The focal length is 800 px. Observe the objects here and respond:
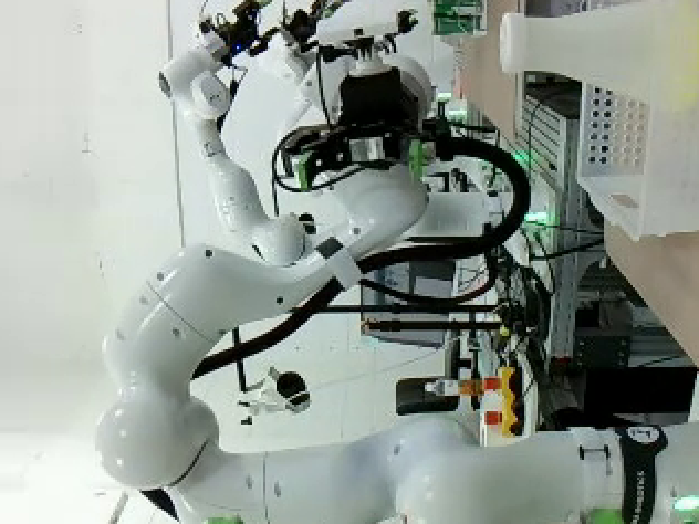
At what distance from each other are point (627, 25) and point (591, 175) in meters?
0.222

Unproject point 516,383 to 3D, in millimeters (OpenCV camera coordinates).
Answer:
(436, 315, 2038)

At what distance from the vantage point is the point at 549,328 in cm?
193.6

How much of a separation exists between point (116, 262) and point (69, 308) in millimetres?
436

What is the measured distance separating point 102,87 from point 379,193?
13.048 feet

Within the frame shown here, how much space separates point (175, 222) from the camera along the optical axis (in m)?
4.678

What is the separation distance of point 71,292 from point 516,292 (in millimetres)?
3272

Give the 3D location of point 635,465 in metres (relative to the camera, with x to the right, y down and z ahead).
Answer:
(0.303, 0.213, 0.789)

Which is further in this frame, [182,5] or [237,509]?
[182,5]

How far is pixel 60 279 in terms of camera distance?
4697 mm

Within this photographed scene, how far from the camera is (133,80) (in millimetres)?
4369

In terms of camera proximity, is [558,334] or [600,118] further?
[558,334]

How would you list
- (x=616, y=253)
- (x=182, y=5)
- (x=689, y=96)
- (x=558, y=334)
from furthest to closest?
(x=182, y=5), (x=558, y=334), (x=616, y=253), (x=689, y=96)

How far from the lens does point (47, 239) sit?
15.099ft

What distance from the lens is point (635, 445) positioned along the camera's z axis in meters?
0.801

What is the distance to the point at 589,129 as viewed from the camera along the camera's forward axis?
79.3 cm

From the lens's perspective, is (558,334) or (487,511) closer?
(487,511)

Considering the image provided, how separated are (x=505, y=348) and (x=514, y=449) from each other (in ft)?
4.935

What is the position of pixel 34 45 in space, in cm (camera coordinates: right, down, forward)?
(-180.3, -126.1, 423.8)

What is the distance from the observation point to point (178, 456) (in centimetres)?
80.3

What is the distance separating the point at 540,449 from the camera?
0.819 meters

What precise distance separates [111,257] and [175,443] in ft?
13.429

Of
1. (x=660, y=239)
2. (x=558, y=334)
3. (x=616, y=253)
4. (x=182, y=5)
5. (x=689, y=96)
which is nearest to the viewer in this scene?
(x=689, y=96)
